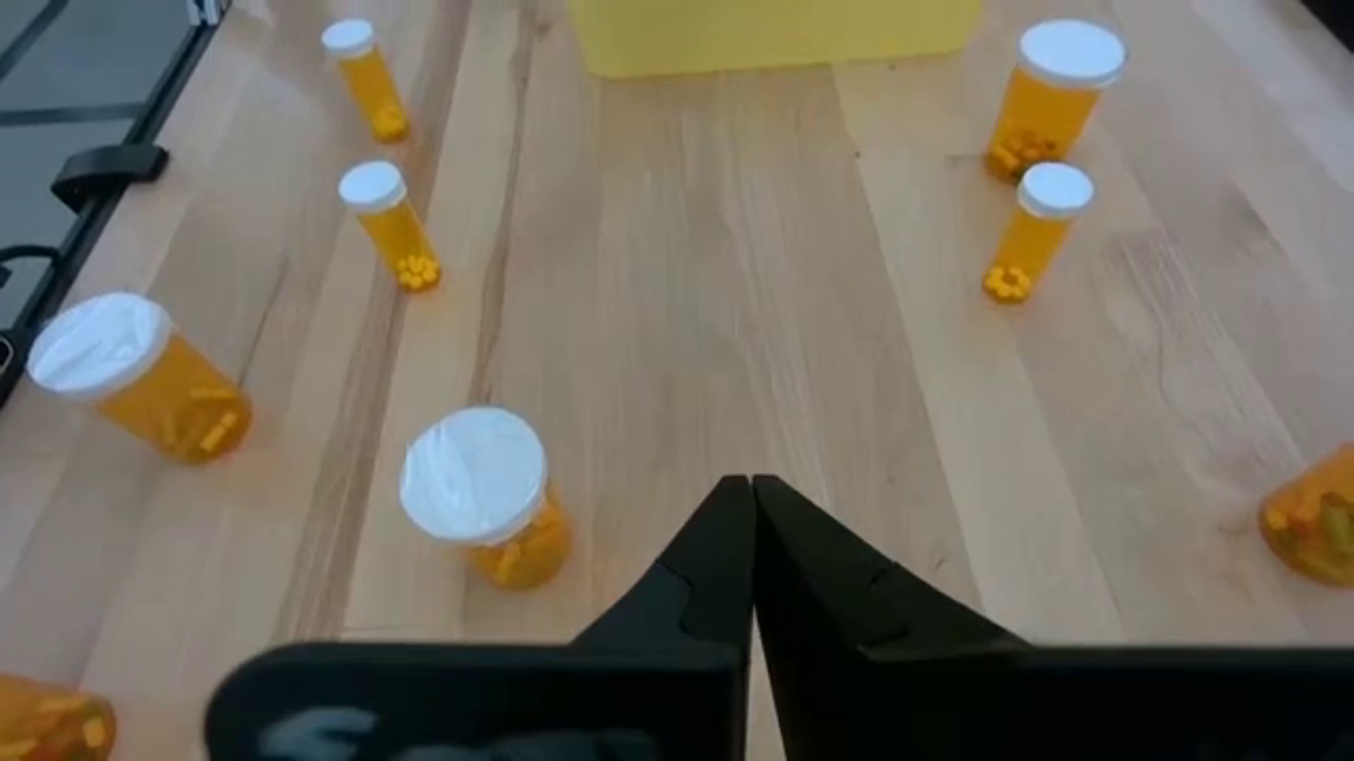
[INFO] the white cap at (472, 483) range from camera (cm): 21
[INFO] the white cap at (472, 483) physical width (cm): 4
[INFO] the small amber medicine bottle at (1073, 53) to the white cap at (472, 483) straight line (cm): 31
